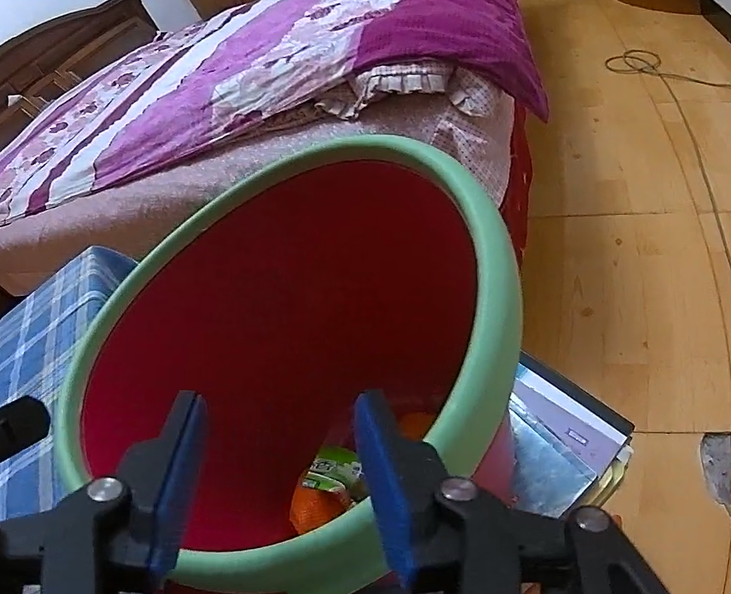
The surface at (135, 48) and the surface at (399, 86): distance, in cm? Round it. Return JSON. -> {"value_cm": 257}
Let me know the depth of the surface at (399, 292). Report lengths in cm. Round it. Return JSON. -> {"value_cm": 32}
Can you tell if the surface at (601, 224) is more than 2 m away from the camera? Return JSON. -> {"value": false}
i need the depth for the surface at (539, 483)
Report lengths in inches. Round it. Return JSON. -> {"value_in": 13}
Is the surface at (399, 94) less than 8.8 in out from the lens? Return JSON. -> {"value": false}
